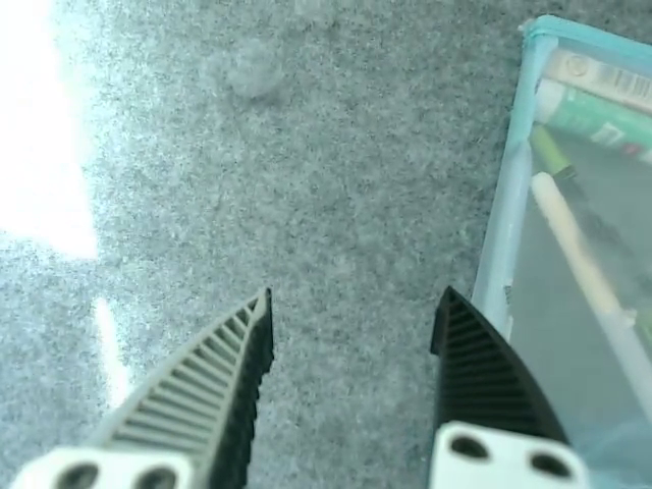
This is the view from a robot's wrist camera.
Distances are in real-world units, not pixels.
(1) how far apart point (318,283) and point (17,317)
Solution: about 14.6 centimeters
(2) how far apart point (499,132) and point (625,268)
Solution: about 9.0 centimeters
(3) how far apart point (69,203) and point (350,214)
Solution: about 13.9 centimeters
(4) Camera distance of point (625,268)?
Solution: about 22.5 centimeters
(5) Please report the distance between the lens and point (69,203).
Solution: about 22.9 centimeters
